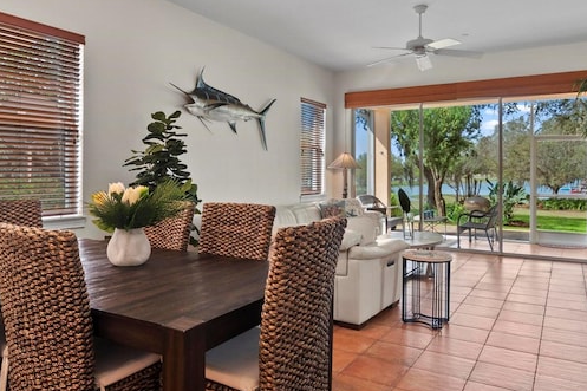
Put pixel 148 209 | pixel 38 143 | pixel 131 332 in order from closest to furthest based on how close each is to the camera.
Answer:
pixel 131 332 < pixel 148 209 < pixel 38 143

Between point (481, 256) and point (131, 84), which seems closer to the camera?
point (131, 84)

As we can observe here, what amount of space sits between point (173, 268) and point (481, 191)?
5960 mm

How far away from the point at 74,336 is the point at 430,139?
6.65 meters

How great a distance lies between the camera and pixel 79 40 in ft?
12.1

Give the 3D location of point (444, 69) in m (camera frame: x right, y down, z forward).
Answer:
(2.27, -1.90, 6.98)

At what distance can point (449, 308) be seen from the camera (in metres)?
4.12

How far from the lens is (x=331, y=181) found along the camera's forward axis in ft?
25.6

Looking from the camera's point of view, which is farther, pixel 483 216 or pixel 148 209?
pixel 483 216

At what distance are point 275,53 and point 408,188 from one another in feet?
10.00

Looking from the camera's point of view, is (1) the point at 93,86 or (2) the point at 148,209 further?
(1) the point at 93,86

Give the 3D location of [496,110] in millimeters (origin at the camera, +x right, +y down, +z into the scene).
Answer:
(3007, -1264, 6924)

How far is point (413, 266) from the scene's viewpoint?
5584mm

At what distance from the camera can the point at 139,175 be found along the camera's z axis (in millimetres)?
3904

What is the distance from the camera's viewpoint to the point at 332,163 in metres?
7.43

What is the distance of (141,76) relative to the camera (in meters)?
4.29

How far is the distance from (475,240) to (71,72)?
6.06 metres

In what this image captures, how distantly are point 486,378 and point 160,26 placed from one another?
406 cm

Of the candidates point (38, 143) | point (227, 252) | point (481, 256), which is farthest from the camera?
point (481, 256)

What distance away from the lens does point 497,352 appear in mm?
3248

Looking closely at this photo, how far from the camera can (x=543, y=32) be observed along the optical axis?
224 inches

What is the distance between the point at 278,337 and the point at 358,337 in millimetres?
2015

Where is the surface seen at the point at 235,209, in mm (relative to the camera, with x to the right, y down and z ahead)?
(-335, 81, 2659)
